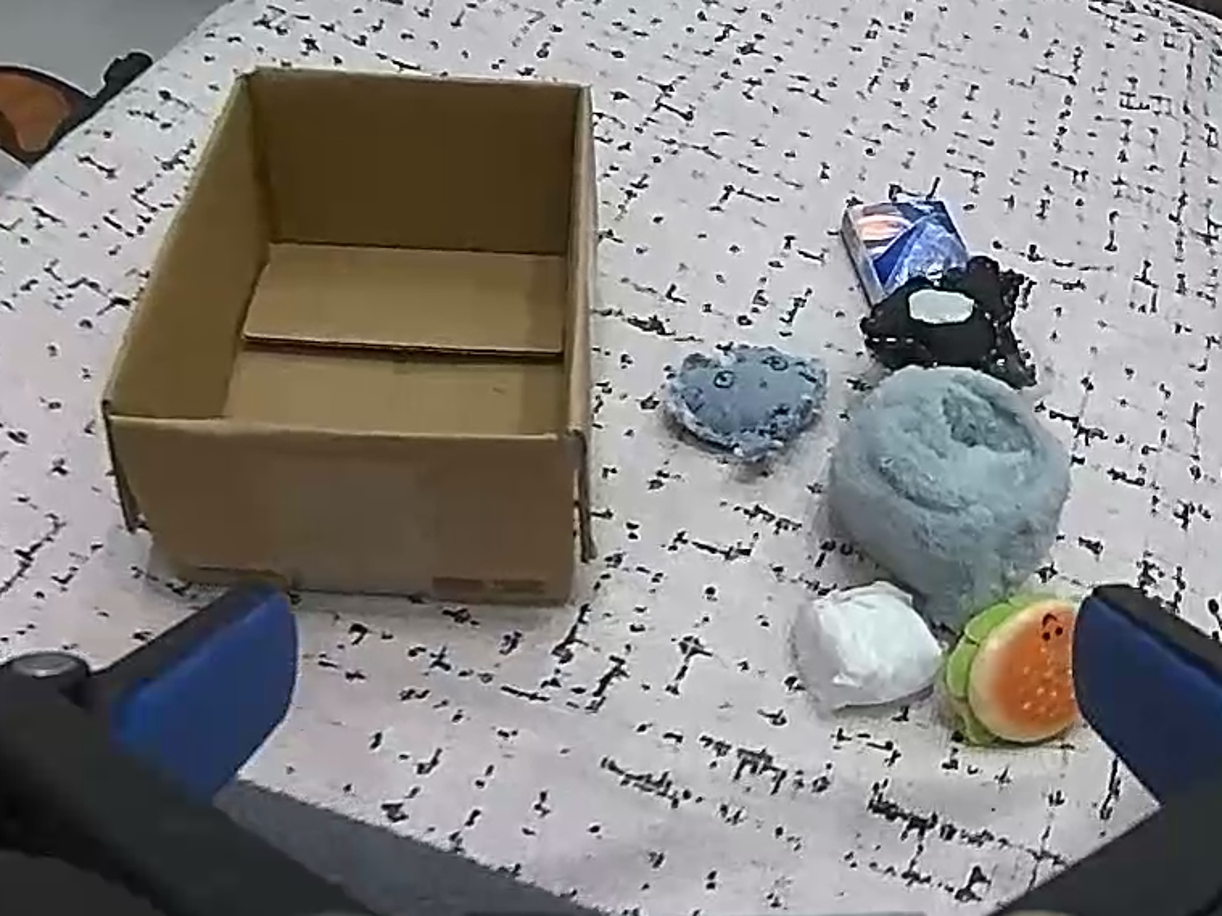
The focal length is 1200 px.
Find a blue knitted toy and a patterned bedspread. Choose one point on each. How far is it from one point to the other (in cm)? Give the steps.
Blue knitted toy: pixel (947, 482), depth: about 40.1 cm
Patterned bedspread: pixel (778, 45), depth: about 72.6 cm
Gap in the image plane: about 22.4 cm
Depth gap = 72.6 - 40.1 = 32.5 cm
Straight-line distance = sqrt(gap in the image plane^2 + depth gap^2) = sqrt(22.4^2 + 32.5^2) = 39.5 cm
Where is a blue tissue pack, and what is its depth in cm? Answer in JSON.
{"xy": [904, 234], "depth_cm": 56.3}
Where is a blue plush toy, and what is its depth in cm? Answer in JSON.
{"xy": [743, 401], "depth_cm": 48.1}
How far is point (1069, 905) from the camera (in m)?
0.06
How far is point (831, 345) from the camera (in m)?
0.54
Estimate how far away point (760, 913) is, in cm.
34.2
